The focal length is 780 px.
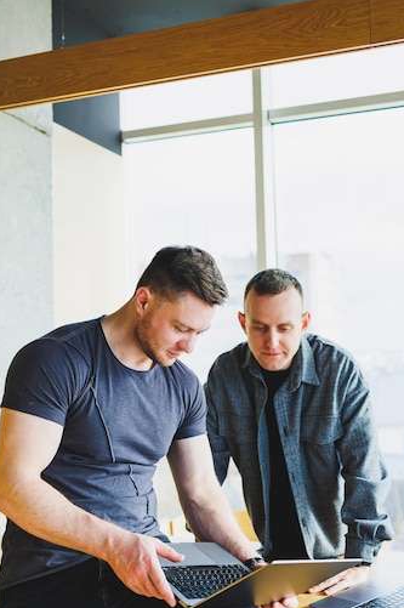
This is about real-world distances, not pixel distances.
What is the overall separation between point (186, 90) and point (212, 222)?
90cm

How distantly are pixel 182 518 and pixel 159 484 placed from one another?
40.4 inches

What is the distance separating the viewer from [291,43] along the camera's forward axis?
2.73 m

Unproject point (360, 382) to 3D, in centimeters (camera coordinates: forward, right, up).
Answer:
(257, 53, -26)

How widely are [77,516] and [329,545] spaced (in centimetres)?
108

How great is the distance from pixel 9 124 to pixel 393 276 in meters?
2.40

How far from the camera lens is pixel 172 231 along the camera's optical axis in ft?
17.3

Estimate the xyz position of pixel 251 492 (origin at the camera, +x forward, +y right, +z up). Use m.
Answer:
(2.61, 0.17, -0.63)

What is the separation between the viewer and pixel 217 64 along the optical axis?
2.83m

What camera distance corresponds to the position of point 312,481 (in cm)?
256

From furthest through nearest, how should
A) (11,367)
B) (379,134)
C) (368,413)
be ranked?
(379,134) > (368,413) > (11,367)

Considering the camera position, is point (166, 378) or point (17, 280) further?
point (17, 280)

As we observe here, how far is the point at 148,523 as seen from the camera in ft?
6.88

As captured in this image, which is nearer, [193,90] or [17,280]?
[17,280]

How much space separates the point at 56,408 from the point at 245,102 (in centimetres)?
355

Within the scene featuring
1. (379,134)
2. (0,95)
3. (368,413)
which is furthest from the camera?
(379,134)

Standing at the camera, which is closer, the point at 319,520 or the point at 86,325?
the point at 86,325

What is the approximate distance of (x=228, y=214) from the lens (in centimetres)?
508

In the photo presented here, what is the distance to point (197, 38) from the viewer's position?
112 inches

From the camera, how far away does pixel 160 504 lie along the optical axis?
498cm

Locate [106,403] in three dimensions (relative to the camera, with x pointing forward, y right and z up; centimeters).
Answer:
(200, -25, -26)

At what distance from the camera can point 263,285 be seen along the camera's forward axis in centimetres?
250

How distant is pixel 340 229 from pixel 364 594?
2.98 metres
